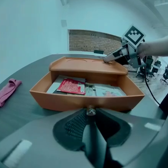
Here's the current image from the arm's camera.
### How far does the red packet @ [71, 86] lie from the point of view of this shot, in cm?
14.9cm.

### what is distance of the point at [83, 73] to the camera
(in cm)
19.3cm.

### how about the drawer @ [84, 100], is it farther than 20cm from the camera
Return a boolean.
False

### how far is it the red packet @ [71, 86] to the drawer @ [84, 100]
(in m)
0.060m.

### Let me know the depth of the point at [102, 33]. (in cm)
138.8cm.

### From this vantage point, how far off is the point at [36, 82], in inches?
8.7in.

